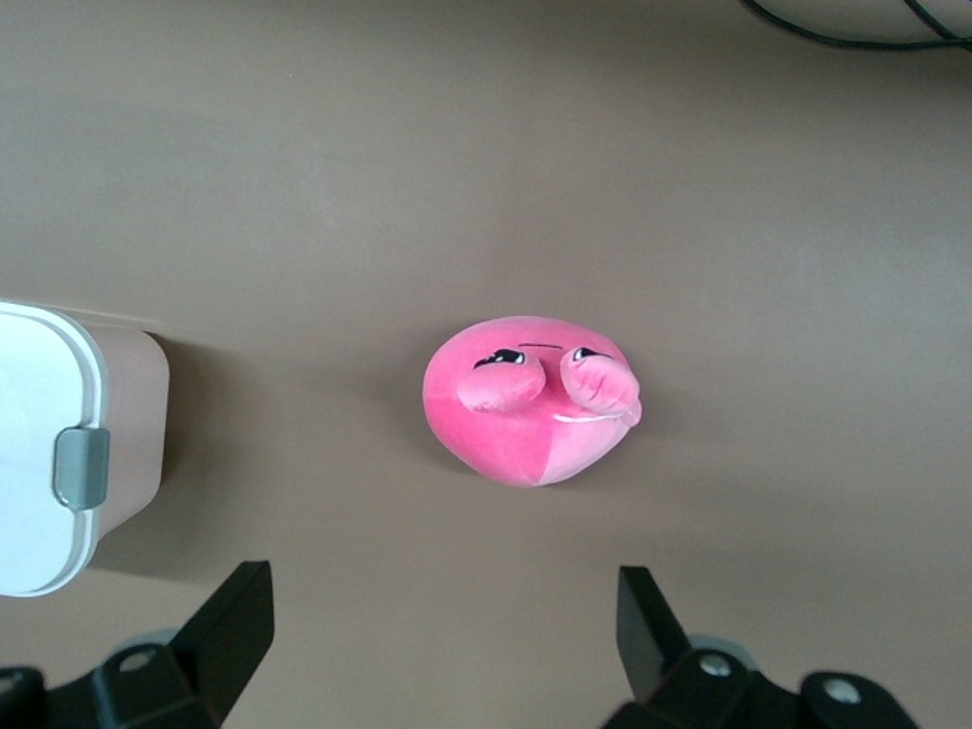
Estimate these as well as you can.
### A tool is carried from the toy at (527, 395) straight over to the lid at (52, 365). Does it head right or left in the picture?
Left

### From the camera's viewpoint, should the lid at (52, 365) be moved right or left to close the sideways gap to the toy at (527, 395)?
Right

